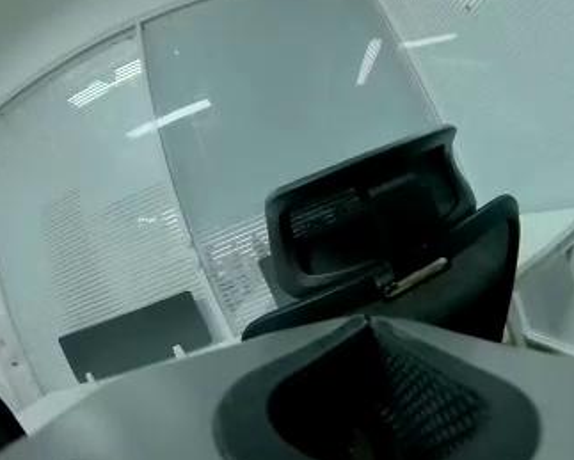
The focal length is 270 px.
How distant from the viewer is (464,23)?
2.170 ft

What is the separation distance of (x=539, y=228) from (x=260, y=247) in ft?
3.42

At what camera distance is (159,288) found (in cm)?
120.0

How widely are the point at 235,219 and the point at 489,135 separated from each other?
111.7cm

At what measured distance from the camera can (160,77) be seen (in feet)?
3.91

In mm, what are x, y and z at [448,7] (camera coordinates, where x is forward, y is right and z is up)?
(691, 582, 869)

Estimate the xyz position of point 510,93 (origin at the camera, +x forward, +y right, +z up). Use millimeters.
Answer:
(622, 744, 460)

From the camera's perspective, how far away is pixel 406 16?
0.95 m

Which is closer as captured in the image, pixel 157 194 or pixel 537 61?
pixel 537 61

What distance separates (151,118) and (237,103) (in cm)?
41.4

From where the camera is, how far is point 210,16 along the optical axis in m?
1.18

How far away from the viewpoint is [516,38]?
1.624ft

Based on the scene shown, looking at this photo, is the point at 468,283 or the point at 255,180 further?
the point at 255,180

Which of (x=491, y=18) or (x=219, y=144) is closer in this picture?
(x=491, y=18)

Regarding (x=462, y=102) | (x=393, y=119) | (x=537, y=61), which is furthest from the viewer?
(x=393, y=119)

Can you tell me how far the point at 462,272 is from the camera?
1.205 feet

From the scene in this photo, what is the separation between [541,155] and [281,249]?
2.980ft

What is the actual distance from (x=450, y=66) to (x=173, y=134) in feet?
4.16

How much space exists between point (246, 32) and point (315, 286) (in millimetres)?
1348

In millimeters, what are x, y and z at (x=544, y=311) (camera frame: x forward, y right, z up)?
(938, 1232, -478)

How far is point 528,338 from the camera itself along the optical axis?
108.1 centimetres

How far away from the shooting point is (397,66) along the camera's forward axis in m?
1.12

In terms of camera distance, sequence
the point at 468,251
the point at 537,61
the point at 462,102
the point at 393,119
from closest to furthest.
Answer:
the point at 468,251 < the point at 537,61 < the point at 462,102 < the point at 393,119
